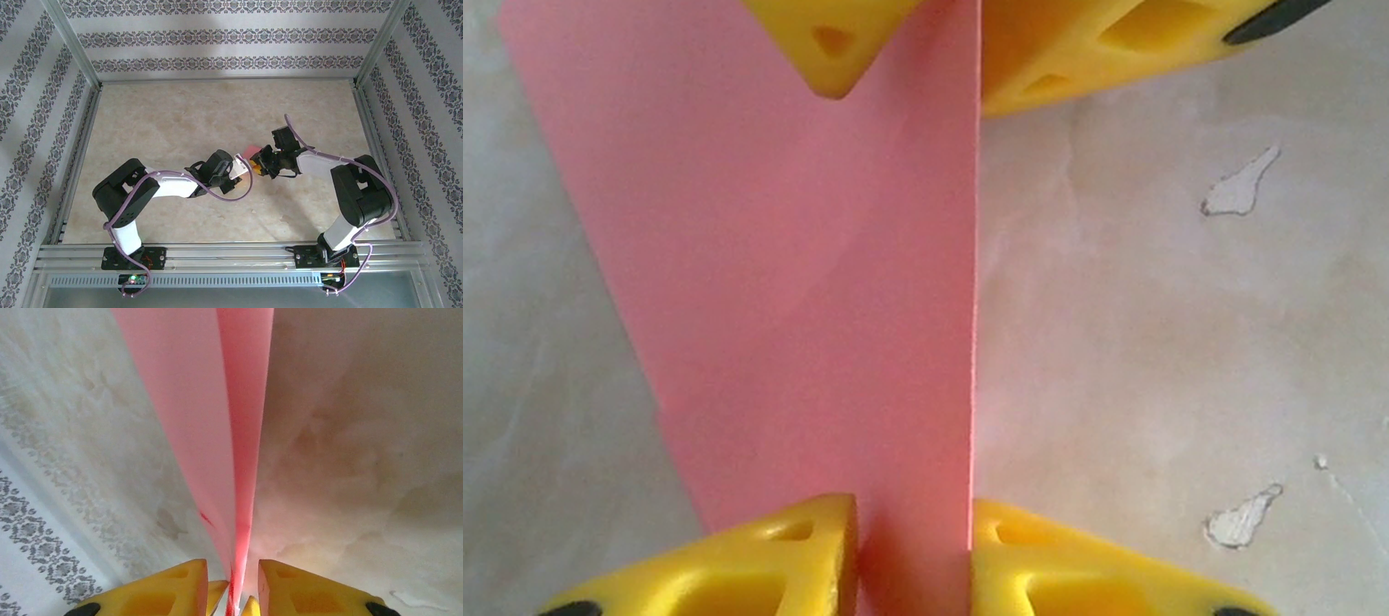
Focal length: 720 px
(1) Tell me which way, left or right, the TCP should go for the pink sheet seen at (783, 229).
Solution: Left!
(2) Depth to the pink sheet seen at (783, 229), please. Use inches. No need to be exact.
Solution: It's 5 inches away.
(3) Using the camera on the wrist, should the hand be nudged up or down to point right at the pink sheet seen at (783, 229)?
Solution: Move the hand up.
